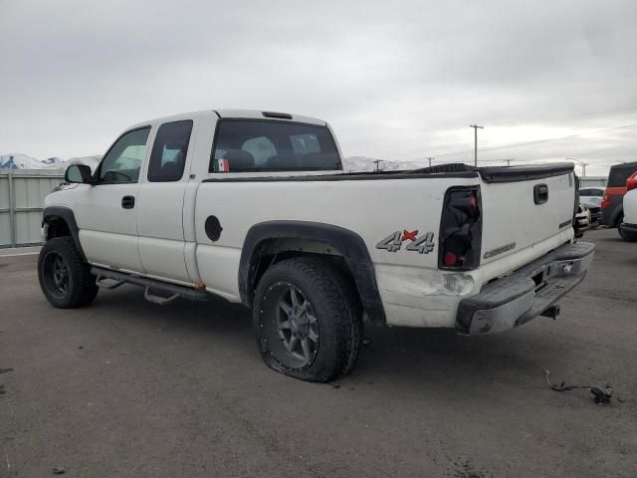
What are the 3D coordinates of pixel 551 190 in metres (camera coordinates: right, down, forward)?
(1.69, -0.35, 3.81)

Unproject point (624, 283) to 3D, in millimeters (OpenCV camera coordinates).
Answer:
(4048, 586, 6969)

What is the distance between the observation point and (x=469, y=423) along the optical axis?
301cm

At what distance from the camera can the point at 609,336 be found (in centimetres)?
456

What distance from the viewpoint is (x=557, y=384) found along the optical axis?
3.51 m

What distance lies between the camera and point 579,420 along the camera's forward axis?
2992 millimetres

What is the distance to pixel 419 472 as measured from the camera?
253 cm

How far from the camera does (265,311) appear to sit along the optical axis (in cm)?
379

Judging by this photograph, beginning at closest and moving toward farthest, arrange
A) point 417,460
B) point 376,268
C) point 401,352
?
point 417,460 → point 376,268 → point 401,352

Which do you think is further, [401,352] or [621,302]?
[621,302]

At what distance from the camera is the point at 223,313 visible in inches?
222

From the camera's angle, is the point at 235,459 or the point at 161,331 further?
the point at 161,331

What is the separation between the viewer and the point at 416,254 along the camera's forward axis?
2920 mm

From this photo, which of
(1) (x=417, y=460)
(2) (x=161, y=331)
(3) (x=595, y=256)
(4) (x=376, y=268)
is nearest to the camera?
(1) (x=417, y=460)

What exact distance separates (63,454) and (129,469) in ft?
1.43

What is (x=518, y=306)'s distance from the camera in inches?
118

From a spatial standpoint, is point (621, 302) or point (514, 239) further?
point (621, 302)

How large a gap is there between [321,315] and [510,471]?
1.37 m

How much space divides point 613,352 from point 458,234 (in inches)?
88.9

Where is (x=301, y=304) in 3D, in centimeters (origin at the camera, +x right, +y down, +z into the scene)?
(-12, 45, 363)

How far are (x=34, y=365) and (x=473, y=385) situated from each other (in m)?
3.31

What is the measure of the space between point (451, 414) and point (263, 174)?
8.24 feet

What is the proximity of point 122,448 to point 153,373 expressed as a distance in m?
1.10
